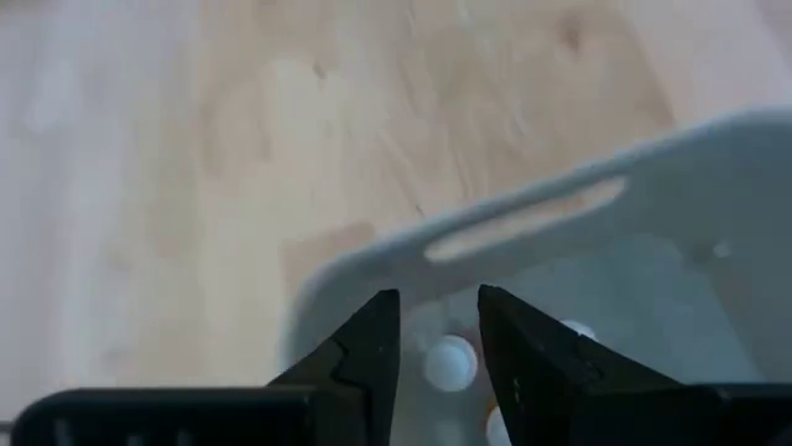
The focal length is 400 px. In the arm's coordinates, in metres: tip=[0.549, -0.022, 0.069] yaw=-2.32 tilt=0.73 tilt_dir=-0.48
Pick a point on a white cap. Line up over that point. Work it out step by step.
White cap: pixel (448, 363)
Spot straight below the gripper: (459, 321)
Error right in the picture ≈ -0.006 m
Error up in the picture ≈ -0.016 m
Picture right, in the arm's axes = (cos(yaw), sin(yaw)) = (cos(-2.32), sin(-2.32)) = (-0.681, -0.732)
Picture up, in the arm's axes = (-sin(yaw), cos(yaw)) = (0.732, -0.681)
Move = error right · picture right + error up · picture up = -0.006 · (-0.681, -0.732) + (-0.016) · (0.732, -0.681) = (-0.008, 0.015) m
Goal = tip + move = (0.549, -0.022) + (-0.008, 0.015) = (0.541, -0.007) m
Distance to move = √((-0.008)² + 0.015²) = 0.017 m
Already lined up (within 0.02 m)? 0.017 < 0.02, so yes
